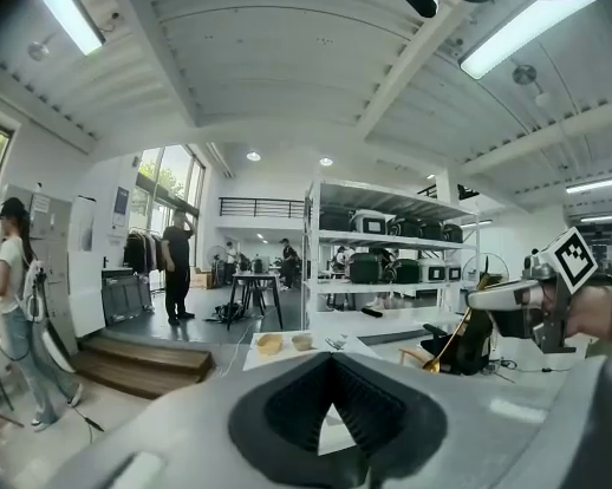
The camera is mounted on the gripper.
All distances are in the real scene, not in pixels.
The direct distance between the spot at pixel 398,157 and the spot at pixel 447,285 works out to 1.7 metres.
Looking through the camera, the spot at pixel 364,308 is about 1.8 metres away.
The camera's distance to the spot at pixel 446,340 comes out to 1.1 metres.
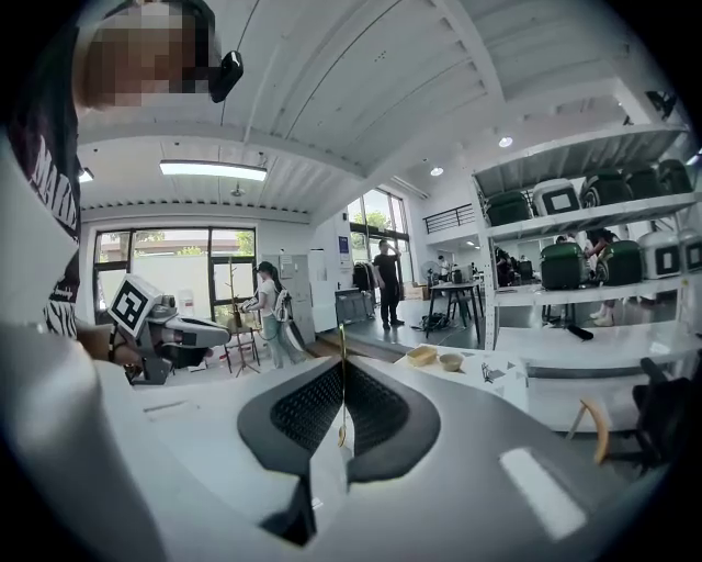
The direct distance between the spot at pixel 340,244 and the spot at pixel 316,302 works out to 1.7 metres.
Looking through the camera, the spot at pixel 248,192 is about 2.4 metres away.
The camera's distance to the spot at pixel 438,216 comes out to 6.4 metres.
